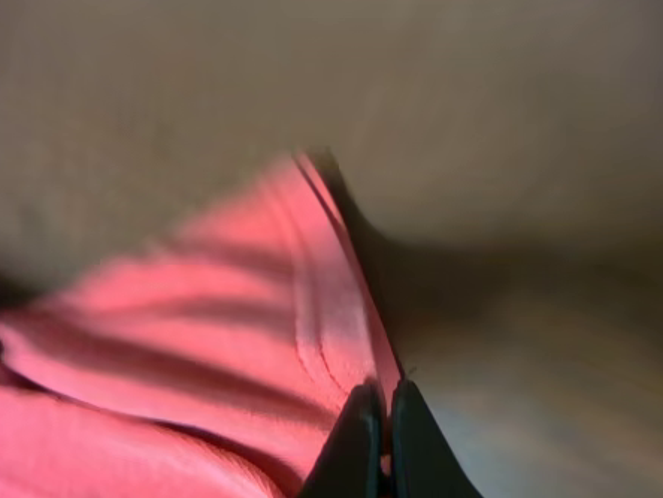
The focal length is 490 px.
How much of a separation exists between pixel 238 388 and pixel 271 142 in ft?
0.35

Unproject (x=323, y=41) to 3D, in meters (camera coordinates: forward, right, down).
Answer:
(0.228, -0.003, -0.098)

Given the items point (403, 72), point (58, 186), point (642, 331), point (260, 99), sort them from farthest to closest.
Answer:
point (58, 186) → point (260, 99) → point (403, 72) → point (642, 331)

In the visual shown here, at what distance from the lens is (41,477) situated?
0.23 metres

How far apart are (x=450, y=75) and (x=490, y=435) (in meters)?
0.15

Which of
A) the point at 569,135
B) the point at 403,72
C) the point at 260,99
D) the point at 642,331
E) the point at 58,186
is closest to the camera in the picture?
the point at 642,331

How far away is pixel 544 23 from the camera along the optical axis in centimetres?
19.3

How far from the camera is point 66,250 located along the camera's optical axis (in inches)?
10.01

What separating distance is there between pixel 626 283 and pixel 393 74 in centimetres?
12.9

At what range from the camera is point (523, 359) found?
0.17m

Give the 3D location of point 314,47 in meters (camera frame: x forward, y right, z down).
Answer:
(0.229, -0.008, -0.095)

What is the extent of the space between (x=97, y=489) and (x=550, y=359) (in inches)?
7.65

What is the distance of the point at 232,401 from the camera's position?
0.20 meters

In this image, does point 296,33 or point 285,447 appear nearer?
point 285,447

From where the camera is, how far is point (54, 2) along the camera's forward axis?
0.30 m

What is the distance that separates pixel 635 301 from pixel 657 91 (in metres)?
0.08

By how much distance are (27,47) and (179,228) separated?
6.45 inches

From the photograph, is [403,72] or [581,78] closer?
[581,78]

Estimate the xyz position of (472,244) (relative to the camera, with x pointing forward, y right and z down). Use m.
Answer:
(0.186, 0.056, -0.002)

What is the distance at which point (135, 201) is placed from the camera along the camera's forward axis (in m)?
0.25

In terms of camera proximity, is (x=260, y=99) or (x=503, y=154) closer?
(x=503, y=154)

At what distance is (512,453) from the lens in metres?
0.17

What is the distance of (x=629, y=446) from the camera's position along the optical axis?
0.15m
